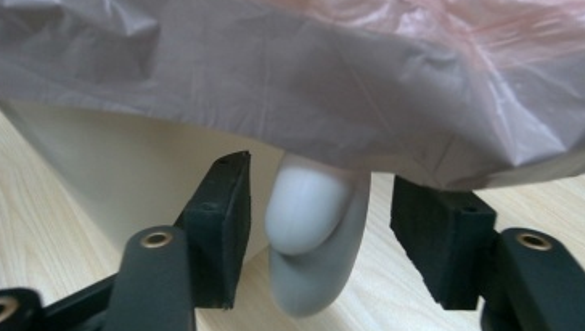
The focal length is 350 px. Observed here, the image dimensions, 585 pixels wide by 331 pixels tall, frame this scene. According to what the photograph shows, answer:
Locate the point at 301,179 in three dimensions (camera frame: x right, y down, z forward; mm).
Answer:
(2, 3, 87)

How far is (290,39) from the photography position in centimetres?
6.6

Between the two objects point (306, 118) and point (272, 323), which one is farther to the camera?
point (272, 323)

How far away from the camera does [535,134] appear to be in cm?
7.1

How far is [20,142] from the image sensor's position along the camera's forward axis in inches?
13.66

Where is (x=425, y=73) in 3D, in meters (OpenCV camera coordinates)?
(0.025, -0.018, 0.066)

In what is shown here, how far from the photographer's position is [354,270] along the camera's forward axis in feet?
0.908

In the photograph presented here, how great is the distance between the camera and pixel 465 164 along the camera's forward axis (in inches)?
3.09

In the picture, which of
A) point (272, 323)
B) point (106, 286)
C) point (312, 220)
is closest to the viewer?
point (106, 286)

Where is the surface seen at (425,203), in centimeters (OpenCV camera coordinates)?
(3.1, 0.9, 8.2)

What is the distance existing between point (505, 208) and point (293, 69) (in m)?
0.329

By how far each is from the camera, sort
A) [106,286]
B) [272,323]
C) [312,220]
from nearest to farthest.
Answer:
[106,286], [312,220], [272,323]

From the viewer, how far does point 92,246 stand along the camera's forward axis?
277 millimetres

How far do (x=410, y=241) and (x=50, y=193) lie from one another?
328mm

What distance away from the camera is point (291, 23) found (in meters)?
0.065

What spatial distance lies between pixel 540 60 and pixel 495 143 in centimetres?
1.9

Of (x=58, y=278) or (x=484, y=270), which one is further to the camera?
(x=58, y=278)

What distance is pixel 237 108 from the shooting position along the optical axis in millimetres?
76

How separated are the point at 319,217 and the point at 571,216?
346mm

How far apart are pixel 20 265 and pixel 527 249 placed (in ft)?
1.065

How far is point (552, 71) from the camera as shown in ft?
0.226

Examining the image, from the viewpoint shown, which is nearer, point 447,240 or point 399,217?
point 447,240
